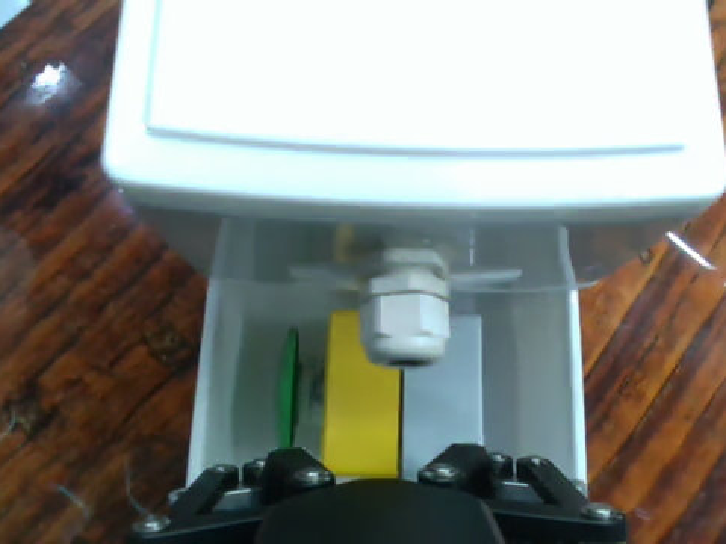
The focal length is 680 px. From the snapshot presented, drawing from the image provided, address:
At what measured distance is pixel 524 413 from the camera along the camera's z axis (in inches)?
13.05

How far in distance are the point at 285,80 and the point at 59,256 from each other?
24.3 centimetres

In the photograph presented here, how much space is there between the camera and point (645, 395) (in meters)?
0.359

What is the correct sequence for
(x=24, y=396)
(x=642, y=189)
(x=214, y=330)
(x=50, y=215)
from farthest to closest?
(x=50, y=215) > (x=24, y=396) > (x=214, y=330) > (x=642, y=189)

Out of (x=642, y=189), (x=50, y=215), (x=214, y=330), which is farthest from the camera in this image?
(x=50, y=215)

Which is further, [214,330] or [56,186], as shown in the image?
[56,186]

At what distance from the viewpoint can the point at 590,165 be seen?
17.9cm

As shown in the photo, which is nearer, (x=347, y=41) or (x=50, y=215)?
(x=347, y=41)

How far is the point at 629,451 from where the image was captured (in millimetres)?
352

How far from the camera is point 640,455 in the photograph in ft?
1.154

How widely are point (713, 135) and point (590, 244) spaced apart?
0.147ft

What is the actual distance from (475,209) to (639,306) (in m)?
0.230

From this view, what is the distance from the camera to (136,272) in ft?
1.225

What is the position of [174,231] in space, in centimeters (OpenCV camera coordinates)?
(-5.6, -1.2, 20.6)

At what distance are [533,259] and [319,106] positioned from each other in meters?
0.087

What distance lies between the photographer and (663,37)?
7.39 inches

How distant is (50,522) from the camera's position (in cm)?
34.4

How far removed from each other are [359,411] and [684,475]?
0.192 meters

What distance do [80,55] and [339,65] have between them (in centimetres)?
27.9

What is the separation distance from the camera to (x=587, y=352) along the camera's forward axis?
0.364 metres

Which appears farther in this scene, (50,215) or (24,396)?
(50,215)

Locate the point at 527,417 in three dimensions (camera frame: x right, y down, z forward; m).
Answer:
(0.079, 0.070, 0.325)

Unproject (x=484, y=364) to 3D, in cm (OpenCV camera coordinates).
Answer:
(6.4, 4.9, 35.5)
